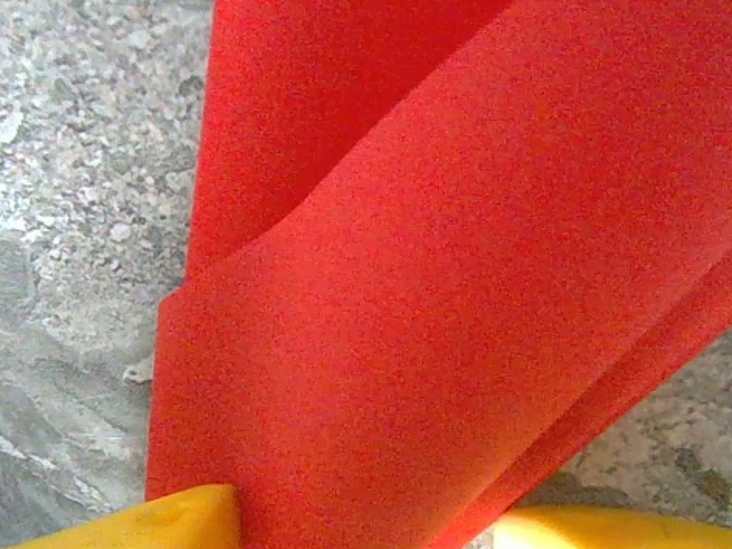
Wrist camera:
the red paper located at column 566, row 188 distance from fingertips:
57 mm
